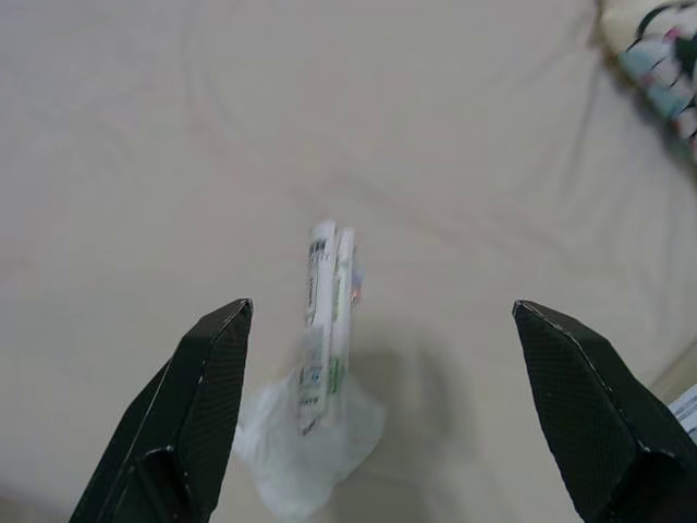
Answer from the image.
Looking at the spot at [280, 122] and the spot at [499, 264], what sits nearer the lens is the spot at [499, 264].
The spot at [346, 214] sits thirty-eight centimetres from the camera.
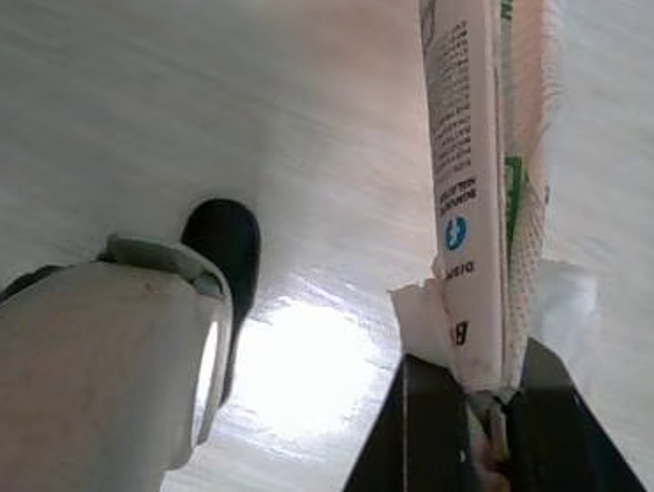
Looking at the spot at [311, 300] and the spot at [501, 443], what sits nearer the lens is the spot at [501, 443].
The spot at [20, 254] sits sixty-five centimetres from the camera.
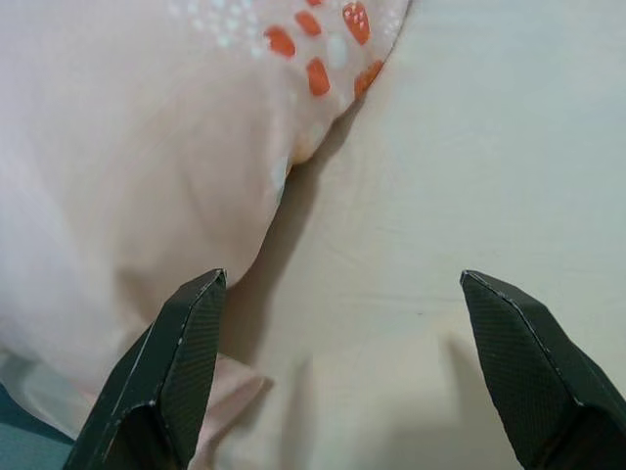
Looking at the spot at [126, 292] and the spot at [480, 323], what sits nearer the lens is the spot at [480, 323].
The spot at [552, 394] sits seven centimetres from the camera.
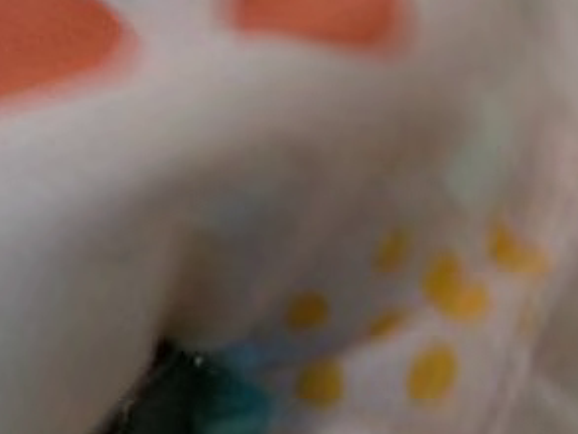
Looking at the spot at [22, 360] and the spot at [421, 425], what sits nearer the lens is the spot at [22, 360].
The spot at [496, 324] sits ten centimetres from the camera.
